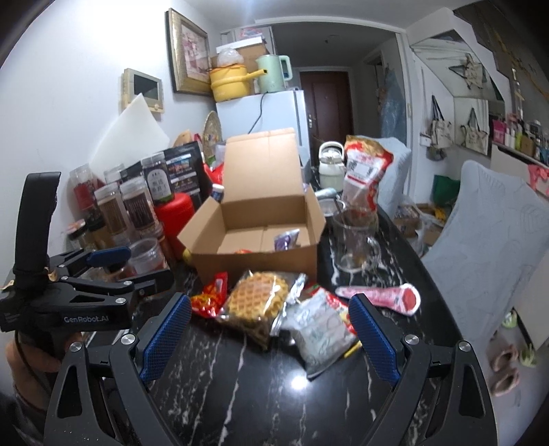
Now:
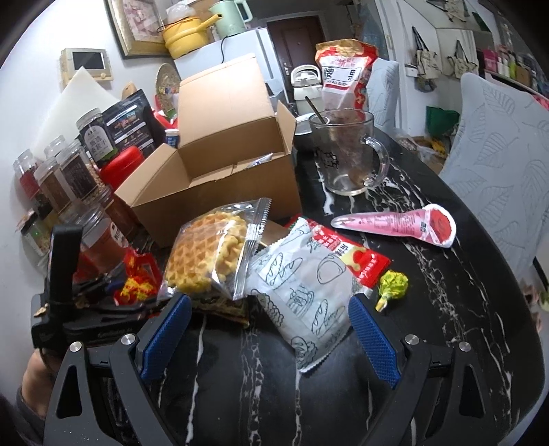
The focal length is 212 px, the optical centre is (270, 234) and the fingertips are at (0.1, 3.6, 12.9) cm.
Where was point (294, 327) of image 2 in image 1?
[310, 349]
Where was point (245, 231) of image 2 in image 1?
[286, 295]
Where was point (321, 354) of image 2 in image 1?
[321, 369]
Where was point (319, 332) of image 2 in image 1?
[322, 355]
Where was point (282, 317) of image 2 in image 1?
[304, 343]
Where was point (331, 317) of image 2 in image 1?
[330, 347]
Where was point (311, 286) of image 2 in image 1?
[322, 329]
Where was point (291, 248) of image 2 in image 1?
[314, 307]
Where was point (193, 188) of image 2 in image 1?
[247, 253]
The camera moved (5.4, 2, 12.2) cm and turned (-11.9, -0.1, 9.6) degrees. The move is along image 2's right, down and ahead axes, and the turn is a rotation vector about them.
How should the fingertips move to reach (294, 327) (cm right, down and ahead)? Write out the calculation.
Same point in image 1: (310, 349)
Lens distortion: too large to triangulate
Depth by eye: about 13.8 cm
Right of the camera: about 1.7 cm
Down from the camera: about 6.5 cm
Offset = (right, down, depth) - fingertips = (1.7, 6.5, 13.8) - (0.1, 3.6, 12.9) = (1.6, 2.9, 0.9) cm
Between the fingers? no
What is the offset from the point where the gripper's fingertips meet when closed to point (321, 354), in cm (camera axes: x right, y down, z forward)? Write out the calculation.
Same point in image 1: (321, 369)
Lens distortion: too large to triangulate
Depth by eye: about 14.4 cm
Right of the camera: about 4.0 cm
Down from the camera: about 9.5 cm
Offset = (right, down, depth) - fingertips = (4.0, 9.5, 14.4) - (0.1, 3.6, 12.9) = (3.9, 5.9, 1.5) cm
Between the fingers? no
